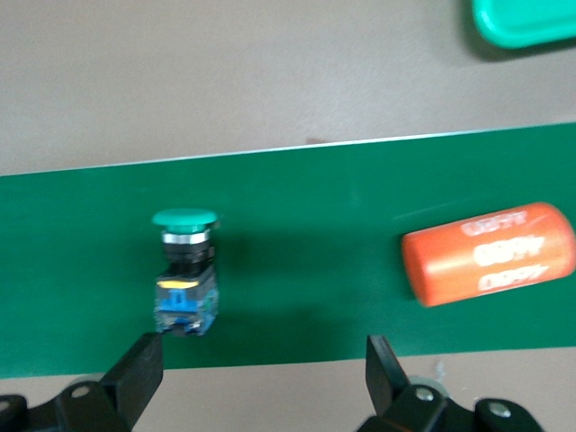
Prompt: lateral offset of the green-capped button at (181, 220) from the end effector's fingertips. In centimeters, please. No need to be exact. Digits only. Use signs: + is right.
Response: -6

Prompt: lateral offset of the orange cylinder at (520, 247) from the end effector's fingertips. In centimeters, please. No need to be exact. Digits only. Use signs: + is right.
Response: +14

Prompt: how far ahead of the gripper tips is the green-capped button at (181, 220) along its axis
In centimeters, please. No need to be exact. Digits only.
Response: 6

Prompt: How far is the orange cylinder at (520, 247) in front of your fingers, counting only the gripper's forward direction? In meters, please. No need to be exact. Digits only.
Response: 0.04

